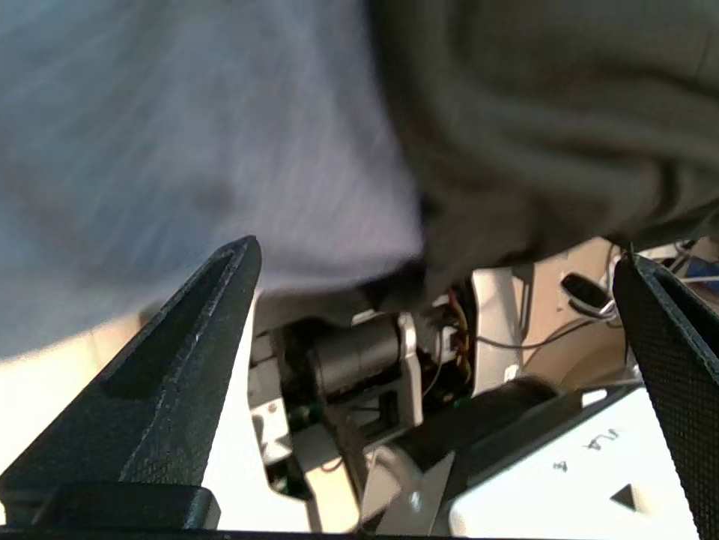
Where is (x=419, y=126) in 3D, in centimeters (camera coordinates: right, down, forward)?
(1.7, -3.9, 13.2)

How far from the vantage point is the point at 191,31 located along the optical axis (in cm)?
9.8

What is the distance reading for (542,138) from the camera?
153 millimetres

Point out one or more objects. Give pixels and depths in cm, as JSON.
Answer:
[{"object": "cloth", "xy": [595, 112], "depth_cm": 15.6}]

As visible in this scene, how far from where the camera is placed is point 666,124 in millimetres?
171

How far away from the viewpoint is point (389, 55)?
0.118 m

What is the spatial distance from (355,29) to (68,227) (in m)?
0.076

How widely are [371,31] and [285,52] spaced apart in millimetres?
21

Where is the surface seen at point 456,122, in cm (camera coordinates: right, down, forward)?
(2.7, -4.1, 13.2)

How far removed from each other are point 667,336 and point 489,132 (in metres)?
0.077

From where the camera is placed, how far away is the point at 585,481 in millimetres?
278

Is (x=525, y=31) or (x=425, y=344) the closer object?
(x=525, y=31)

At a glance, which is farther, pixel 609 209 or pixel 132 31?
pixel 609 209

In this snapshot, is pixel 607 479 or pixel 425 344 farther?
pixel 425 344

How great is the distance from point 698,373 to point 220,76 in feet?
0.359

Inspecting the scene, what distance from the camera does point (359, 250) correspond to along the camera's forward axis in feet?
0.536

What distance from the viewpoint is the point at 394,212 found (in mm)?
157

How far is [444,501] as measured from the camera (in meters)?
0.279
